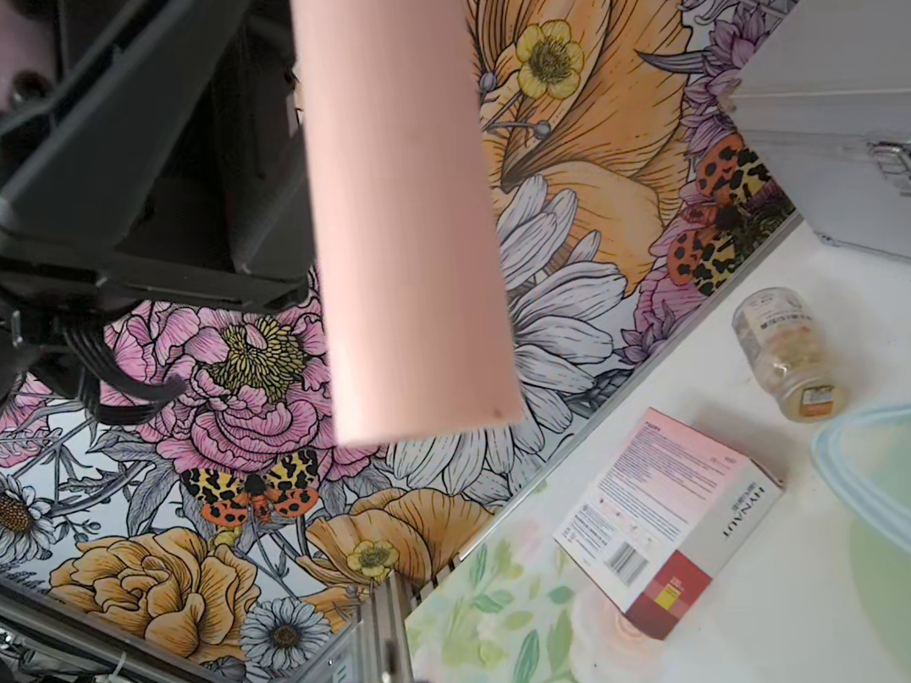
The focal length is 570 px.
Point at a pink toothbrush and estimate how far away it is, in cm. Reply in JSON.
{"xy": [396, 160], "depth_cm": 6.9}
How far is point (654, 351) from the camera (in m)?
0.626
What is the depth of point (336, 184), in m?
0.073
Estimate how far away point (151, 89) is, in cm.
9.0
